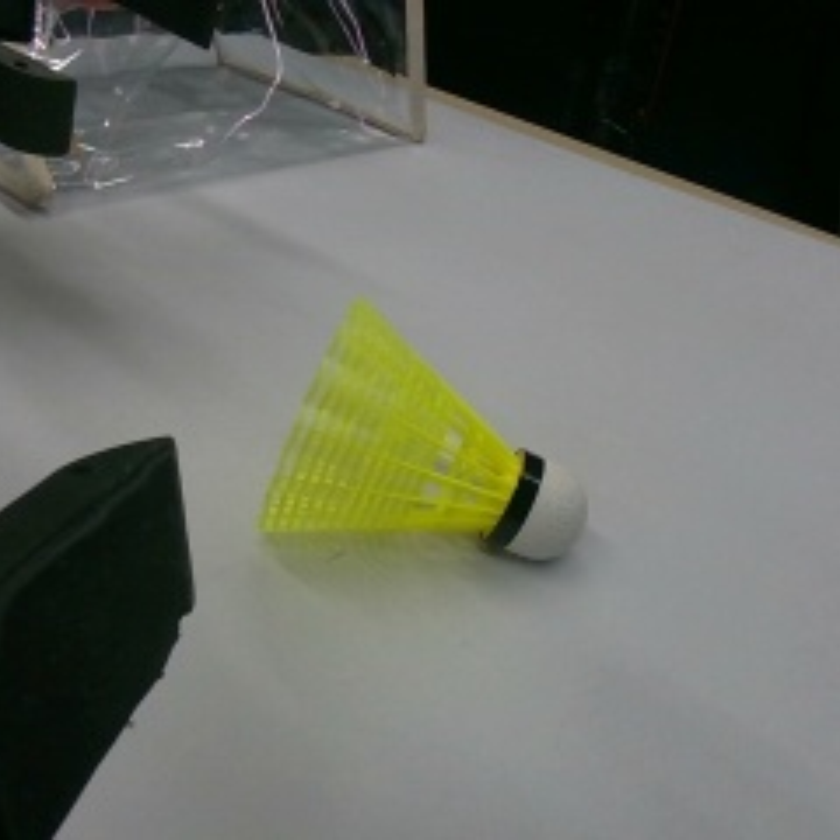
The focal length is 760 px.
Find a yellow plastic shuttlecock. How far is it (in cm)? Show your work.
Pixel: (393, 463)
Edges: (303, 411), (580, 530)
Span in pixels = √((580 - 303)² + (530 - 411)²) = 301 px
True span ≈ 7.9 cm
Distance from the camera = focal length × true span / span in pixels = 760 × 7.9 / 301 = 19.9 cm
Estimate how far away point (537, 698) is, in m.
0.175
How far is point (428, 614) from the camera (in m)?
0.190
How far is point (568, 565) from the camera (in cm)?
21.2
